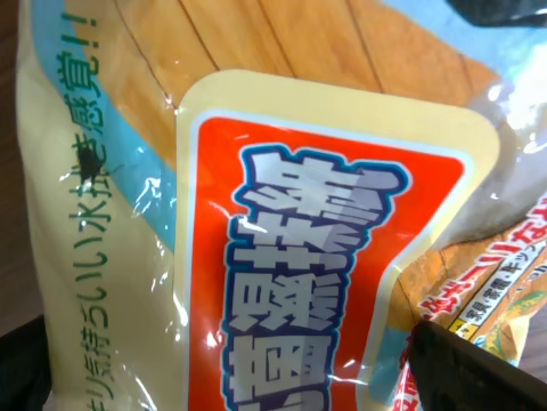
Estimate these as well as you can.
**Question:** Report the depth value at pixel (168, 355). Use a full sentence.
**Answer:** Measured from the camera, pixel (168, 355) is 7.7 centimeters away.

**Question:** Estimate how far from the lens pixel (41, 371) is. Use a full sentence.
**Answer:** The z-distance from the camera to pixel (41, 371) is 8.0 centimeters.

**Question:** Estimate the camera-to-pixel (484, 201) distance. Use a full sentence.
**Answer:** The camera sees pixel (484, 201) at a depth of 9.1 centimeters.

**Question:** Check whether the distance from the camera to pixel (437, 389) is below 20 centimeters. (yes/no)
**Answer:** Yes

